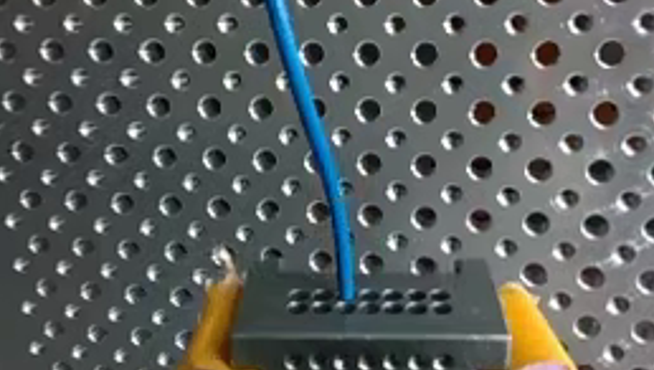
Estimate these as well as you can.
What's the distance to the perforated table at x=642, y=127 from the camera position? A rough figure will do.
~25 cm
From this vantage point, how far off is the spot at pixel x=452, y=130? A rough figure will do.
~27 cm
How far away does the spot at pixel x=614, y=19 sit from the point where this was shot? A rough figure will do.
~24 cm
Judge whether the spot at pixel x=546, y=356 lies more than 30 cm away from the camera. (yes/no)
no
